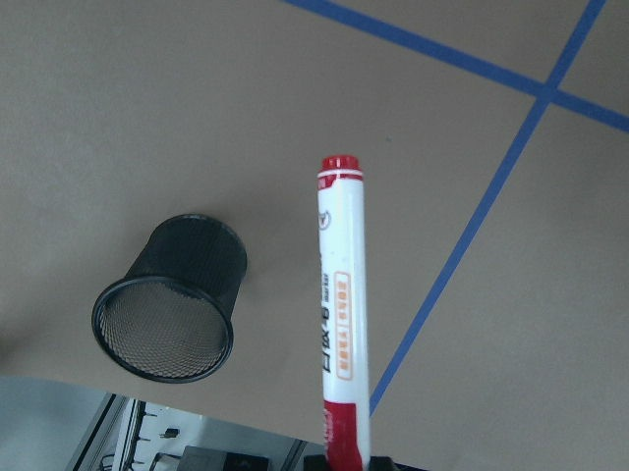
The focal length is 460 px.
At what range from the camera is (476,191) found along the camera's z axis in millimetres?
353

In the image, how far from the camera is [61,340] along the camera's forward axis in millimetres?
425

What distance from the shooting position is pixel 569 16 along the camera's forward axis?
29.5 cm

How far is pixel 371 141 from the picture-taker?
0.336m

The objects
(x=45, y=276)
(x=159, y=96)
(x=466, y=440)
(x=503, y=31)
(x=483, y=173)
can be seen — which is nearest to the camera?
(x=503, y=31)

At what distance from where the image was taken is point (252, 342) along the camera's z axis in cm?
42.4

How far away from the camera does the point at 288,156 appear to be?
342 mm

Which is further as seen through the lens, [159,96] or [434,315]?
[434,315]

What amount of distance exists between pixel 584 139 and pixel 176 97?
29.6 centimetres

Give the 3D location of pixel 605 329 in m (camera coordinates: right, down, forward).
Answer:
(0.263, 0.083, 0.410)

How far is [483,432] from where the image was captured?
1.555ft

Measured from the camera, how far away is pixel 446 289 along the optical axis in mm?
394

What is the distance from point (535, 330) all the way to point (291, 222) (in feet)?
0.796

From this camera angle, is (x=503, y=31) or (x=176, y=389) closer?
(x=503, y=31)

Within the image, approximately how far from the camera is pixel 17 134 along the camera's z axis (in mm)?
337

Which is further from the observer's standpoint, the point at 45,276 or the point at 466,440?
the point at 466,440

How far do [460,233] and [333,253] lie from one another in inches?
10.18

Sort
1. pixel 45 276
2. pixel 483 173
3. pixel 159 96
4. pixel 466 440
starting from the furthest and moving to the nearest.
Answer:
pixel 466 440
pixel 45 276
pixel 483 173
pixel 159 96

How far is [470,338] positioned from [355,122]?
227mm

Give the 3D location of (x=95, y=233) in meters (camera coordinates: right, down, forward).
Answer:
(-0.179, -0.004, 0.374)

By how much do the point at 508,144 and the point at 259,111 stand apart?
7.22 inches

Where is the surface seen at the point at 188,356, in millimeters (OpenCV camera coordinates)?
(-91, 86, 330)

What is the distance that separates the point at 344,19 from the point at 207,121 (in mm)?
118
